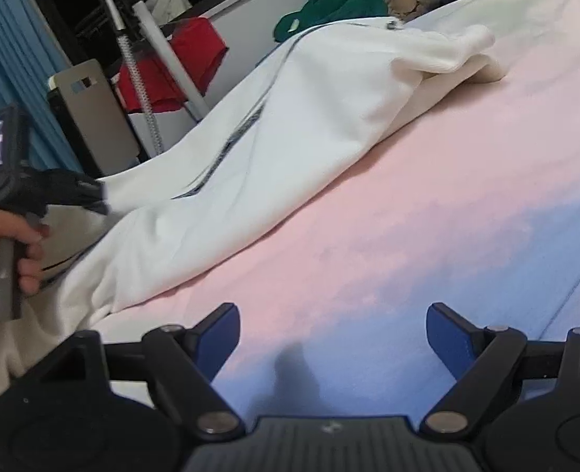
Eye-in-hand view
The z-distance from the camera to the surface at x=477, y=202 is 209 mm.
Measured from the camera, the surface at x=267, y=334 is 223 mm away.
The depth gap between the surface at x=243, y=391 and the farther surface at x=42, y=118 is 1358 mm.
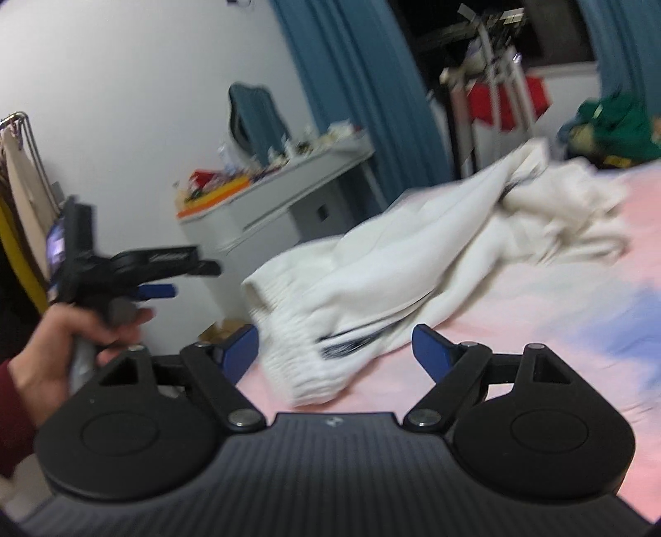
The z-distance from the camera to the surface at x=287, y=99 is 1886 mm.
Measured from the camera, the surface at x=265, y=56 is 1713 mm away.
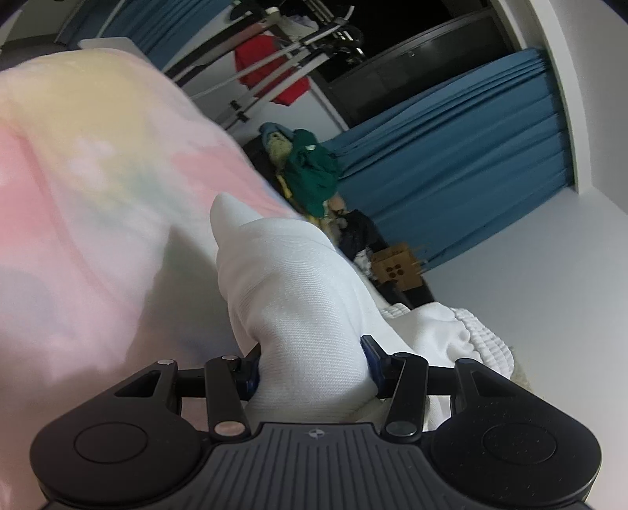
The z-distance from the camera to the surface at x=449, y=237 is 2272 mm.
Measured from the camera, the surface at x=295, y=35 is 1621 mm away.
